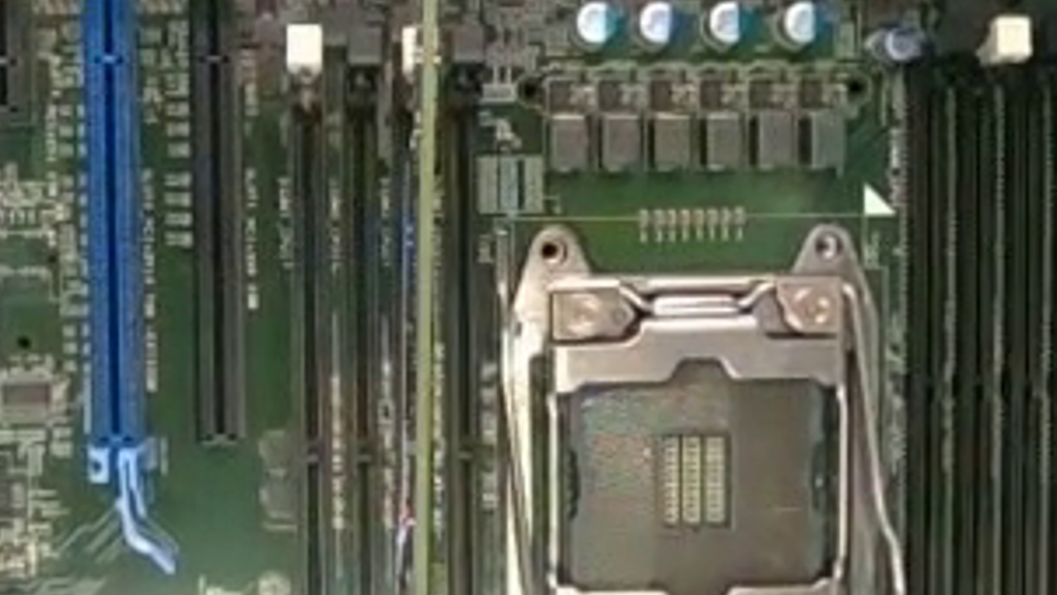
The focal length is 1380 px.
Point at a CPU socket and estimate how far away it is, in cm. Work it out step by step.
Position in the image: (698, 544)
Edges: (512, 474), (880, 474)
Span in the image = 880 - 512 = 368 px
Physical span: about 7.6 cm
Distance from the camera = focal length * physical span / span in the image = 1380 * 7.6 / 368 = 28.5 cm
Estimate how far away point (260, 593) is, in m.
0.28
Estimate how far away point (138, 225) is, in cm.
27.8
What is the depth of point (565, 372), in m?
0.28
